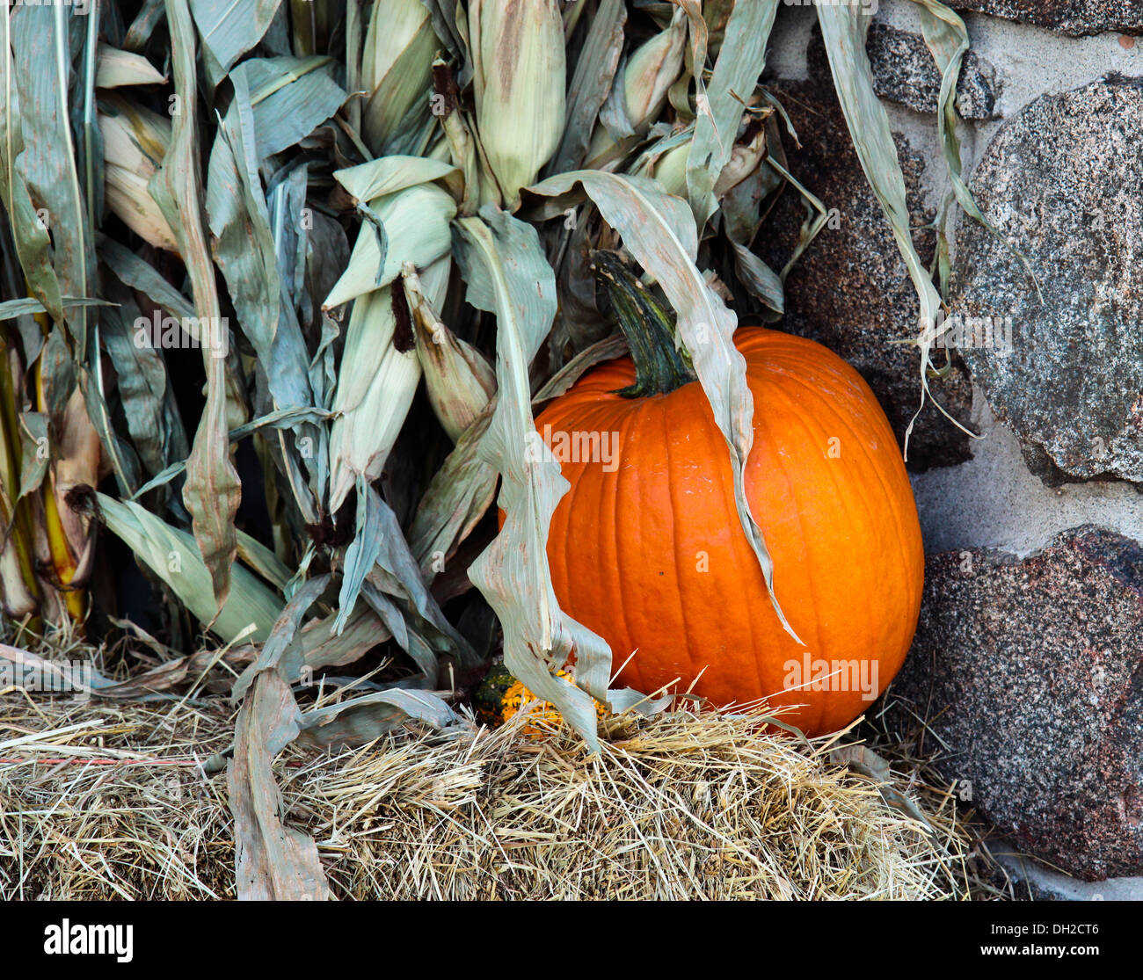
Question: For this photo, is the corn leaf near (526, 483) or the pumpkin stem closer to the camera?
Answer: The corn leaf

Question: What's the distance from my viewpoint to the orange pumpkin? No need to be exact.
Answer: Approx. 4 ft

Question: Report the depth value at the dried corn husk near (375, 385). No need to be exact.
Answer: Approx. 4 ft

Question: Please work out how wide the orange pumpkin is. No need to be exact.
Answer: Approx. 1 ft

